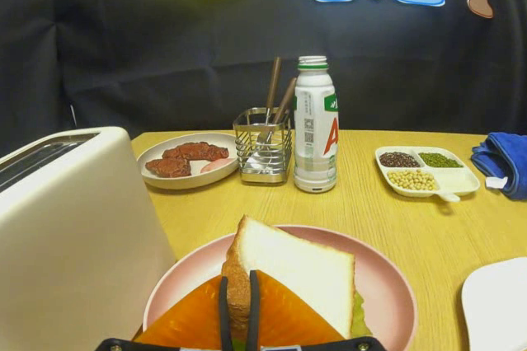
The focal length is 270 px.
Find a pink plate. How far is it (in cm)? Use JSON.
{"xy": [391, 292], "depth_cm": 18.6}
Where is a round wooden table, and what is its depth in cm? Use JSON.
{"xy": [431, 227], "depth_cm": 26.8}
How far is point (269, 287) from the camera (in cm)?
12.2
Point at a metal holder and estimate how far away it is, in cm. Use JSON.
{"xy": [265, 147], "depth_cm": 41.1}
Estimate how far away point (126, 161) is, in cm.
18.9
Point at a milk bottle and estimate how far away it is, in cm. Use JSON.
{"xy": [316, 125], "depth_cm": 33.3}
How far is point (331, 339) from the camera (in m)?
0.075
